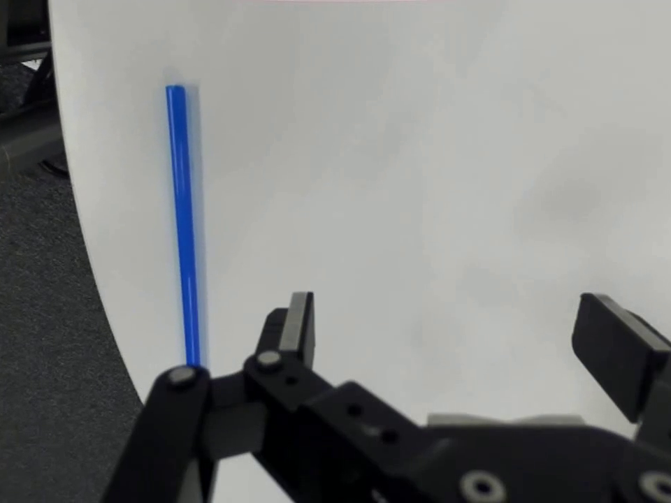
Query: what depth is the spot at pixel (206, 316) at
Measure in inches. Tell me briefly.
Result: The camera is 11.1 inches from the spot at pixel (206, 316).
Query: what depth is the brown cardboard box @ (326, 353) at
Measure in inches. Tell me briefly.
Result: This image doesn't seem to have a brown cardboard box in it.
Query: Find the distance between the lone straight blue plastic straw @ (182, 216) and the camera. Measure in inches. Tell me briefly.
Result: Close to 9.6 inches.
